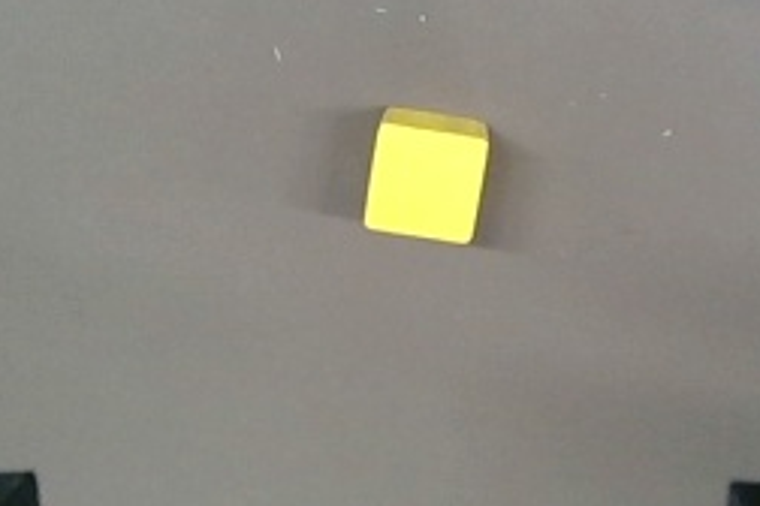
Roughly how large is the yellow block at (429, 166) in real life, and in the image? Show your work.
Physical span ~ 5.6 cm
Endpoints: (417, 237), (438, 115)
Span in pixels = sqrt((438 - 417)**2 + (237 - 115)**2) = 124 px
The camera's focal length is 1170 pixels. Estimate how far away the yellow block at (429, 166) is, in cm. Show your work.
Distance = focal length * physical span / span in pixels = 1170 * 5.6 / 124 = 52.8 cm
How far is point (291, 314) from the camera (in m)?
0.582
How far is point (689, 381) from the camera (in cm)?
58.6
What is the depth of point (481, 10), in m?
0.560
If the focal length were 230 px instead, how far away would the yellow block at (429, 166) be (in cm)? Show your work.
Distance = focal length * physical span / span in pixels = 230 * 5.6 / 124 = 10.4 cm
